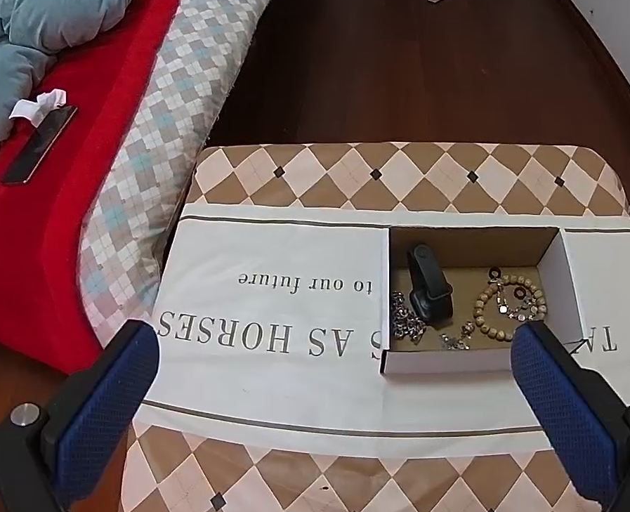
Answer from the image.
The depth at pixel [612, 238] is 17.3 inches.
The depth at pixel [338, 156] is 21.3 inches.
The depth at pixel [67, 220] is 18.2 inches.
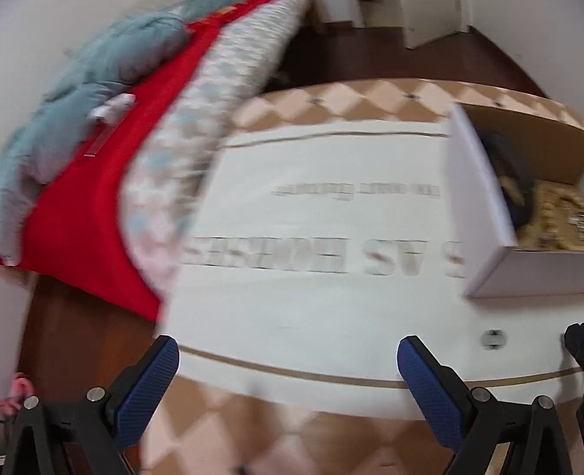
The depth at pixel [384, 273] is 7.1 inches.
The depth at pixel [114, 76] is 19.0 inches.
The depth at pixel [398, 335] is 6.1 inches.
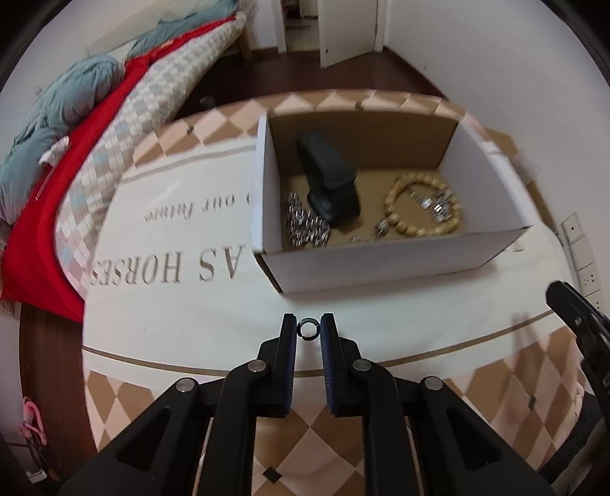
The depth at pixel [482, 271] is 6.6 inches.
The depth at pixel [437, 298] is 6.4 inches.
The depth at pixel [130, 139] is 12.2 inches.
